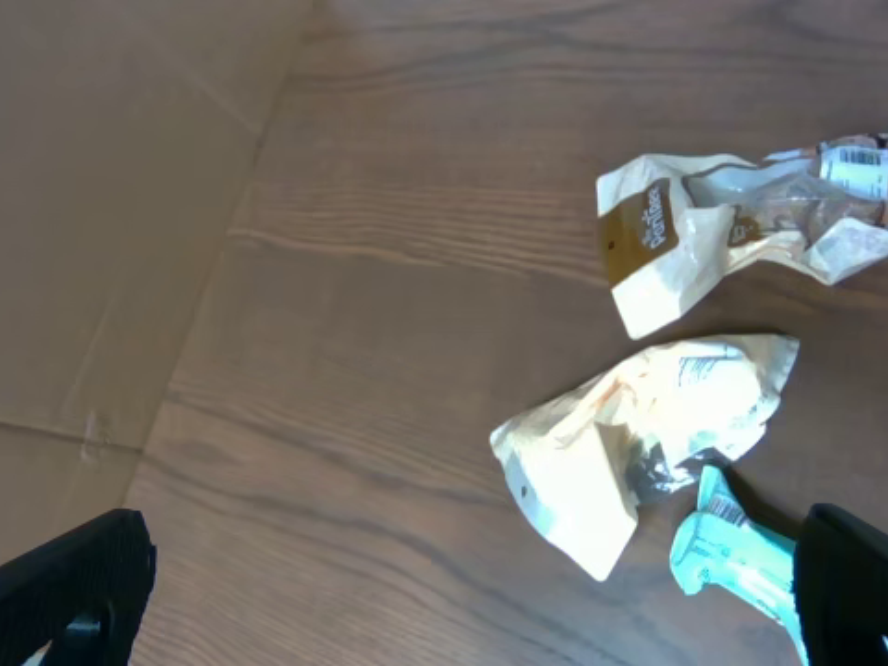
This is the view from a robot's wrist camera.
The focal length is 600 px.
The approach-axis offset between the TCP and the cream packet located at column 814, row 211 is 305 mm.
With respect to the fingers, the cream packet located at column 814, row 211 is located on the right.
